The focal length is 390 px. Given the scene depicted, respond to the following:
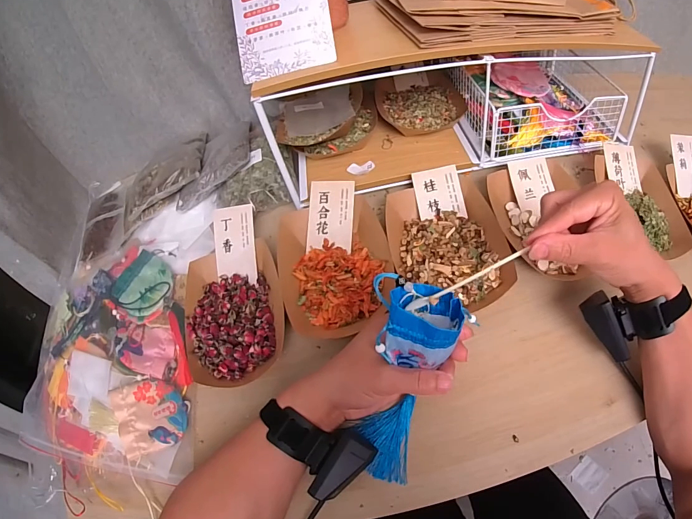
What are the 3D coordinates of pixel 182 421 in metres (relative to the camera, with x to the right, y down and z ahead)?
(-0.186, 0.170, 0.366)

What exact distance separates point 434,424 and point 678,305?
0.251 meters

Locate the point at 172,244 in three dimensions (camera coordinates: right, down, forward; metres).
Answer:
(-0.243, -0.021, 0.495)

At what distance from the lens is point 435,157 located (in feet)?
1.584

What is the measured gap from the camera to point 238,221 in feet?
1.490

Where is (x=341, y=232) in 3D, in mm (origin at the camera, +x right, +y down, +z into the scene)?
(-6, -31, 456)

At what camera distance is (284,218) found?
1.500 ft

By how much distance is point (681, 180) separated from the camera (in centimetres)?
39.0

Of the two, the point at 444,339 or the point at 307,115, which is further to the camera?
the point at 307,115

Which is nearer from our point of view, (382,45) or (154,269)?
(382,45)

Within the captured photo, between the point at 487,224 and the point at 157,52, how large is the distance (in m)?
0.546

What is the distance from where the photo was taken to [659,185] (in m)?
0.388

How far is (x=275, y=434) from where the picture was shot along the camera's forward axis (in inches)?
11.52

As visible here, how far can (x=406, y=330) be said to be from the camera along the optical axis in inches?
10.92

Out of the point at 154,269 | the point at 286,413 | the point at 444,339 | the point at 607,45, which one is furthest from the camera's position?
the point at 154,269

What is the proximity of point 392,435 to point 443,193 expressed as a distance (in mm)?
279

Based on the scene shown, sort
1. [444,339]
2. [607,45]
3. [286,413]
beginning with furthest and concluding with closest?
[607,45] > [286,413] > [444,339]

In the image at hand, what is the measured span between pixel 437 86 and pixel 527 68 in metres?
0.145

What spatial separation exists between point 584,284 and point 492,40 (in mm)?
290

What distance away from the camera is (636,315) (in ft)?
0.836

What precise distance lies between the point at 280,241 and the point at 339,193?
0.091m

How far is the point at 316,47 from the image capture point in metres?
0.350

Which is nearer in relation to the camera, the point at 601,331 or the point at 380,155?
the point at 601,331
